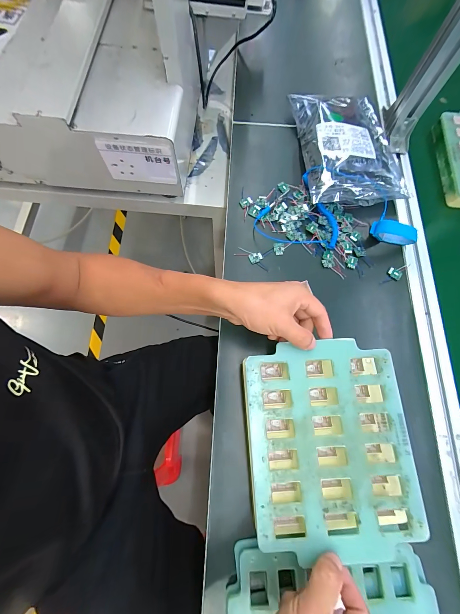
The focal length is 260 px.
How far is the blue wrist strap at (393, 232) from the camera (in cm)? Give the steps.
Opposite edges: (370, 227), (417, 237)
Actual size ≈ 7.6 cm
Apparent size = √((417 - 370)² + (237 - 227)²) = 48 px
Depth = focal length · actual size / apparent size = 260 · 7.6 / 48 = 41.2 cm
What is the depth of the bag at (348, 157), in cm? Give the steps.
Opposite edges: (338, 97), (362, 207)
Actual size ≈ 20.1 cm
Apparent size = √((362 - 338)² + (207 - 97)²) = 113 px
Depth = focal length · actual size / apparent size = 260 · 20.1 / 113 = 46.2 cm
